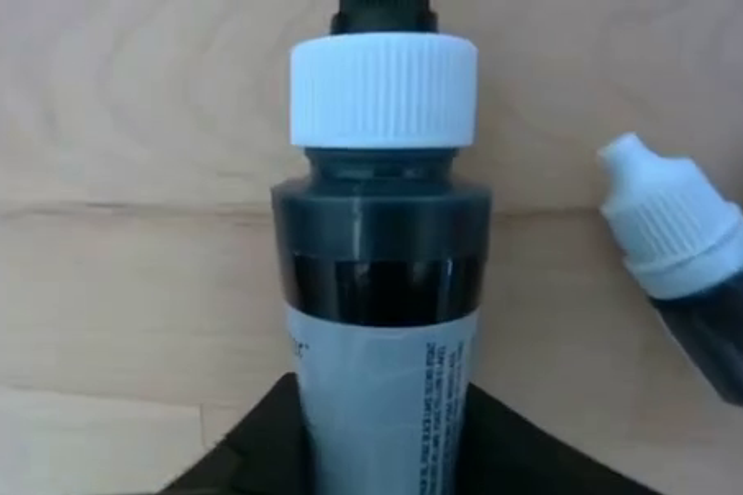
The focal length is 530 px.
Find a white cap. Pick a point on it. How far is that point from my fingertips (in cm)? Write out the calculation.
Where the fingertips would meet: at (375, 393), depth: about 11.0 cm
White cap: at (688, 238), depth: about 7.4 cm
Ahead = object depth - fingertip depth = 7.4 - 11.0 = -3.6 cm
Right of the fingertips: about 4.1 cm
Down from the fingertips: about -2.8 cm
Distance = sqrt(ahead^2 + right^2 + down^2) = sqrt((-3.6)^2 + 4.1^2 + (-2.8)^2) = 6.1 cm
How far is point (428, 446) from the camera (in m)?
0.076
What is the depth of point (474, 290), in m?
0.074
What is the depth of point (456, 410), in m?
0.078
